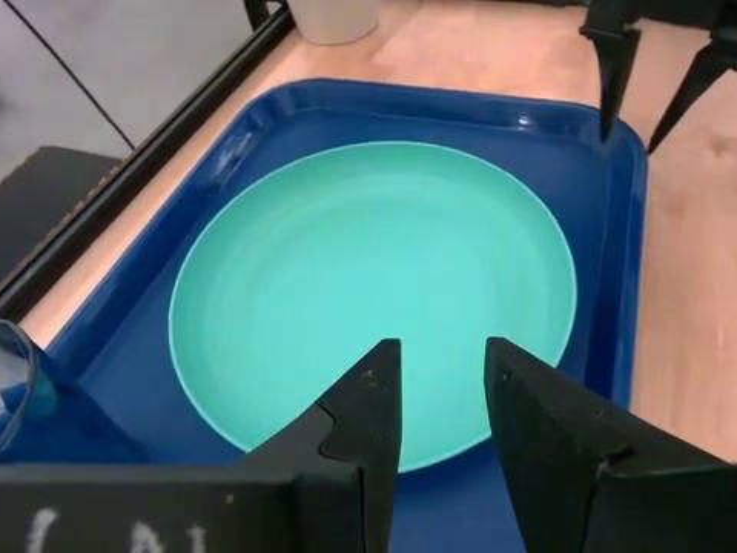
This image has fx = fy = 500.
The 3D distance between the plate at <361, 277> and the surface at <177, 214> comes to 7 inches.
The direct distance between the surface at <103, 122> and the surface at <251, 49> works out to 76 inches.
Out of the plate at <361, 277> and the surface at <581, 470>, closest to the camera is the surface at <581, 470>.
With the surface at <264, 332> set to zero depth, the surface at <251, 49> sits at 8 inches.
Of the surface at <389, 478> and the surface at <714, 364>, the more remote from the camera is the surface at <714, 364>.
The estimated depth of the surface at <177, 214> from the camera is 16 inches.
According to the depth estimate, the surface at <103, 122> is 85 inches from the camera.
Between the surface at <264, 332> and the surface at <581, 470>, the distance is 12 inches.
